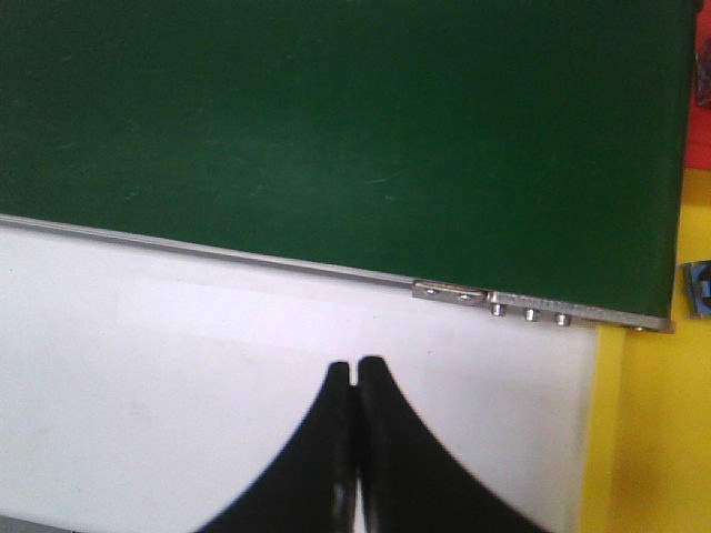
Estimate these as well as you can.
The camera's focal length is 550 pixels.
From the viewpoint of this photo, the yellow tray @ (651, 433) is 29 centimeters away.
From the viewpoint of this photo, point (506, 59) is 25 centimeters away.
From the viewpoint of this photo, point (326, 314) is 31 centimeters away.
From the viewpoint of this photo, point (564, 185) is 24 centimeters away.
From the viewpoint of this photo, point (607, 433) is 27 centimeters away.
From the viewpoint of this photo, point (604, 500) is 27 centimeters away.
